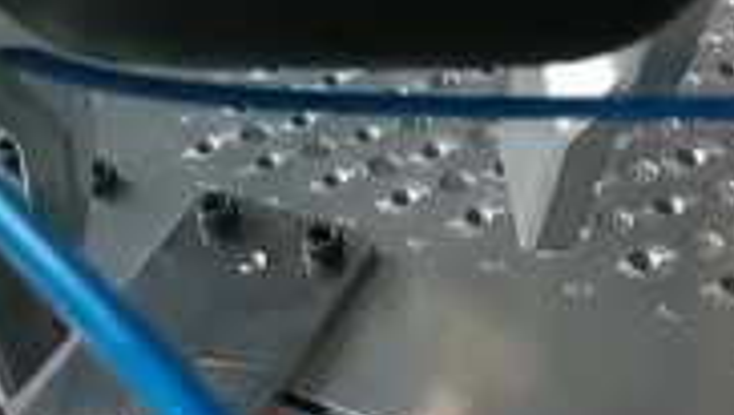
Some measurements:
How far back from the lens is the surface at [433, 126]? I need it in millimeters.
341
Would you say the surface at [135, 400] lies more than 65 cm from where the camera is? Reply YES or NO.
NO
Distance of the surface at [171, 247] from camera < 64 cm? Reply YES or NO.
YES
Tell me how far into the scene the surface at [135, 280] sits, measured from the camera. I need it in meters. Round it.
0.30
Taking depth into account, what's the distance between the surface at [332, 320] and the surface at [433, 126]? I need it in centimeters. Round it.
8
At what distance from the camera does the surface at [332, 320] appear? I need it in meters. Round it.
0.29
